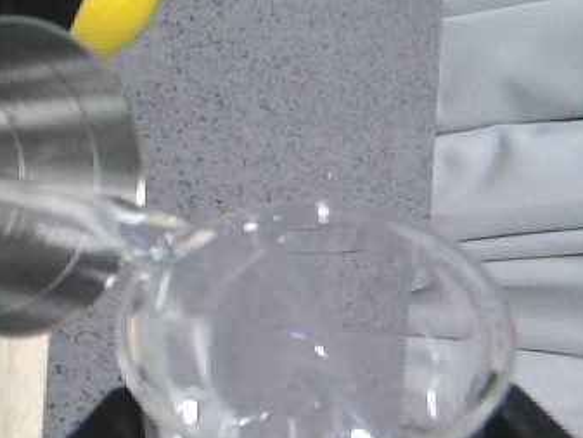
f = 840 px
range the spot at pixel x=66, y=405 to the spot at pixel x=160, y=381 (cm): 24.3
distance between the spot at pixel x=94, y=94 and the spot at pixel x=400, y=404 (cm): 6.9
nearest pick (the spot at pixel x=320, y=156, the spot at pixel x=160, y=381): spot at pixel x=160, y=381
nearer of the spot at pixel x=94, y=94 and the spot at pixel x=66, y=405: spot at pixel x=94, y=94
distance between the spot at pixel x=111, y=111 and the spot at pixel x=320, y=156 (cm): 34.1
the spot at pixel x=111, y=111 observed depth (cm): 13.7
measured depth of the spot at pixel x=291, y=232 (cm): 12.8
